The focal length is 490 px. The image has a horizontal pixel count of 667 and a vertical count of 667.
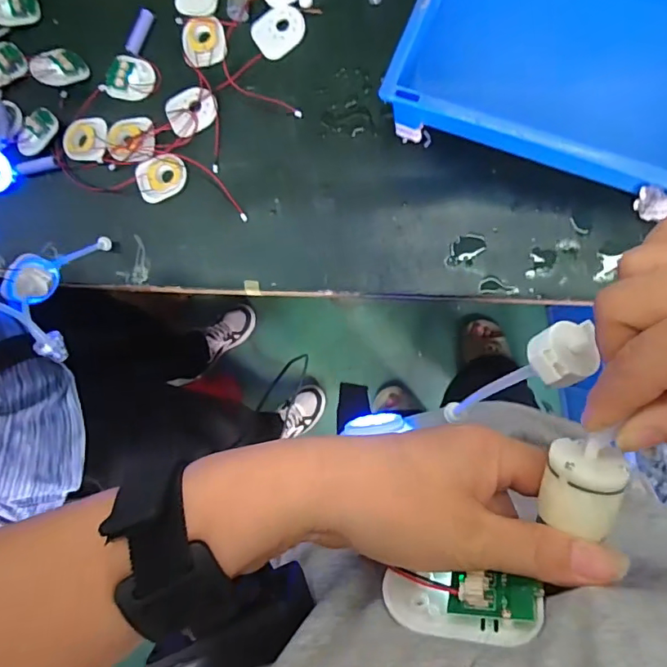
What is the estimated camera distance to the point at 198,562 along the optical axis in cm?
17.3

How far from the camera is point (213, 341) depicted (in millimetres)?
1269

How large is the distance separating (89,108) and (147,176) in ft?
0.38

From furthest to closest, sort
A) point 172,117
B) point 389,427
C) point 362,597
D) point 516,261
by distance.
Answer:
point 172,117, point 516,261, point 389,427, point 362,597

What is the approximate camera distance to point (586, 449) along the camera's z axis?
179mm

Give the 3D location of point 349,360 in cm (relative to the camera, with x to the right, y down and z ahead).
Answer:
(4.3, 7.4, 132.8)

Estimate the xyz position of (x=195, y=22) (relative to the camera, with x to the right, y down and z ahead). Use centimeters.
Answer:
(-16.0, -36.1, 56.8)

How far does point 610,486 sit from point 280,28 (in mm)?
572

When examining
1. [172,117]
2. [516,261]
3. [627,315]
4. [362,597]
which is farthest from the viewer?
[172,117]

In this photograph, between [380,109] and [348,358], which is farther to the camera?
[348,358]

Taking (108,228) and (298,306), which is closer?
(108,228)

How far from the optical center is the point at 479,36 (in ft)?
1.85

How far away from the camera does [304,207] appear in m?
0.54

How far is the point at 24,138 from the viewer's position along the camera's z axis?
0.58 metres

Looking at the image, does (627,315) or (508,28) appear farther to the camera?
(508,28)

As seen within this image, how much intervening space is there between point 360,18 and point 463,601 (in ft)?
1.90

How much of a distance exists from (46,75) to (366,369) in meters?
0.97

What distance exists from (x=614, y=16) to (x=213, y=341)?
3.388 feet

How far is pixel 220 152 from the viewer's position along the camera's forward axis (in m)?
0.56

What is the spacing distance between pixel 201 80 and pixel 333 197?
0.668 ft

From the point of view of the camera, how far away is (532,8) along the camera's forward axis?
53.1 cm

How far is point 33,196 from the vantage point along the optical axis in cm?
59.5

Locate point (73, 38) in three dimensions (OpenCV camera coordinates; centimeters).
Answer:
(-31.3, -35.7, 59.0)
